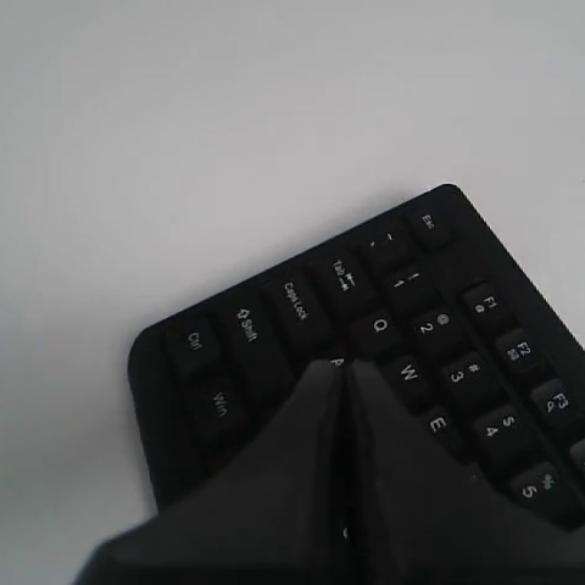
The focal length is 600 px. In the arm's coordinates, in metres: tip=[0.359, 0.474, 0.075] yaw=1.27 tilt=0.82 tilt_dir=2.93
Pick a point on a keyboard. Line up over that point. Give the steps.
Keyboard: pixel (494, 367)
Spot straight below the gripper: (358, 488)
Offset right in the image ≈ 0.045 m
Offset up in the image ≈ 0.035 m
Image right, in the arm's axes = (cos(yaw), sin(yaw)) = (cos(1.27), sin(1.27)) = (0.296, 0.955)
Image up, in the arm's axes = (-sin(yaw), cos(yaw)) = (-0.955, 0.296)
Move = offset right × image right + offset up × image up = 0.045 × (0.296, 0.955) + 0.035 × (-0.955, 0.296) = (-0.020, 0.053) m
Goal = tip + move = (0.359, 0.474) + (-0.020, 0.053) = (0.339, 0.527) m
Length of the move = √((-0.020)² + 0.053²) = 0.057 m
Lined up before moving (within 0.02 m)? 0.057 ≥ 0.02, so no
